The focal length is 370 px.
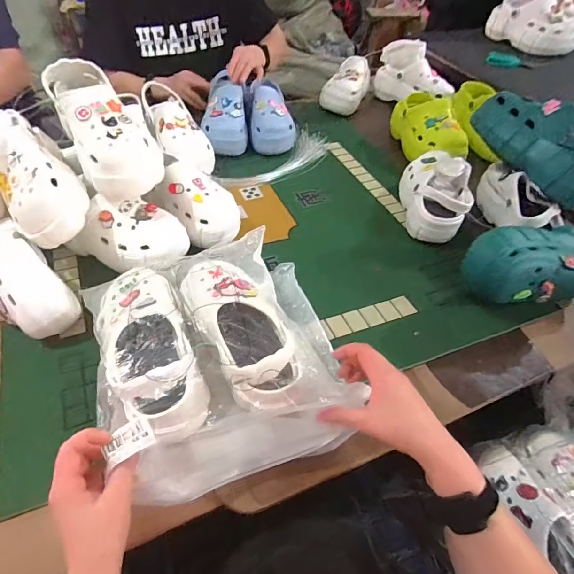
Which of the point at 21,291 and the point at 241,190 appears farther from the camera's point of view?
the point at 241,190

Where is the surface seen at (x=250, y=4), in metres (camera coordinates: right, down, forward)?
(-0.112, -0.819, 1.160)

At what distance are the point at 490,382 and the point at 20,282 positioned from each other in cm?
69.4

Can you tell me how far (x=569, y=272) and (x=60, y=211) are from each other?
73.5 centimetres

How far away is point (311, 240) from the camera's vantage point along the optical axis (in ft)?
2.544

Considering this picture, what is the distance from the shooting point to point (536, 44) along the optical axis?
4.188 feet

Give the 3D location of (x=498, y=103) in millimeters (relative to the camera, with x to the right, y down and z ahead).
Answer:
(399, -346, 767)

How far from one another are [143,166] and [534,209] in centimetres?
69.9

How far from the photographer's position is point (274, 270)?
2.178 feet

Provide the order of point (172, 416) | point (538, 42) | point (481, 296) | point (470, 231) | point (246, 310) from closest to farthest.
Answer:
point (172, 416) < point (246, 310) < point (481, 296) < point (470, 231) < point (538, 42)

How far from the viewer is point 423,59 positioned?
45.88 inches

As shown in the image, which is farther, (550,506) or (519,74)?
(519,74)

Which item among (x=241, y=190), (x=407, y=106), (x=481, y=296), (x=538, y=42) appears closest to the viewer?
(x=481, y=296)

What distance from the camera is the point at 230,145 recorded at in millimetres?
917

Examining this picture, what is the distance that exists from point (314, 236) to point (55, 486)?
0.604 meters

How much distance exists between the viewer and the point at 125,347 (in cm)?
42.3

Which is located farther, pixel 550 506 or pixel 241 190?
pixel 241 190

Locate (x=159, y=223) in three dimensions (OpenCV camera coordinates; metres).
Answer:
(-0.212, -0.102, 0.615)

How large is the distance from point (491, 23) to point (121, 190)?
1.424 m

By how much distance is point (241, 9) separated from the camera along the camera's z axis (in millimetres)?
1165

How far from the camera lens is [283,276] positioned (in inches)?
25.32

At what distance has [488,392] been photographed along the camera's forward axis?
21.75 inches

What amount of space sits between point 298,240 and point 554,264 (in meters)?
0.427
